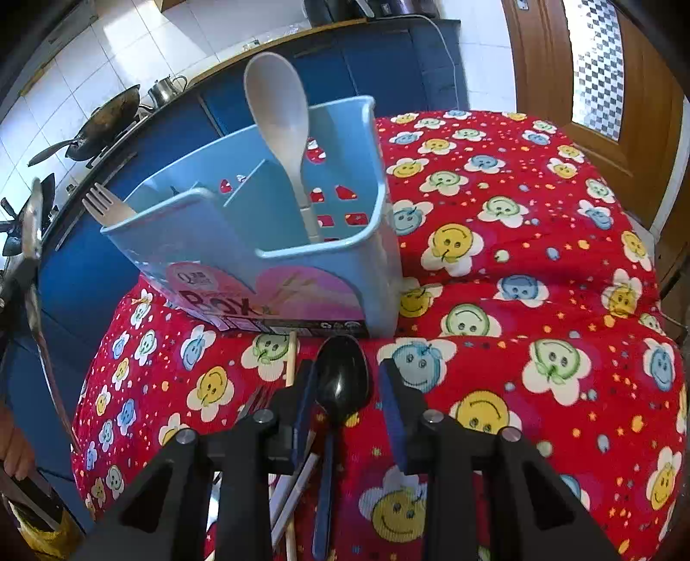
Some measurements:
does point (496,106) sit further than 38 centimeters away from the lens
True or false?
True.
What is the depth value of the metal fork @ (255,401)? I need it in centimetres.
14.0 centimeters.
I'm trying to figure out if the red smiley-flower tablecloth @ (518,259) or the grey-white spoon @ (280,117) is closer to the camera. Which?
The grey-white spoon.
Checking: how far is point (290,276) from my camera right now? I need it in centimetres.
10.9 centimeters.
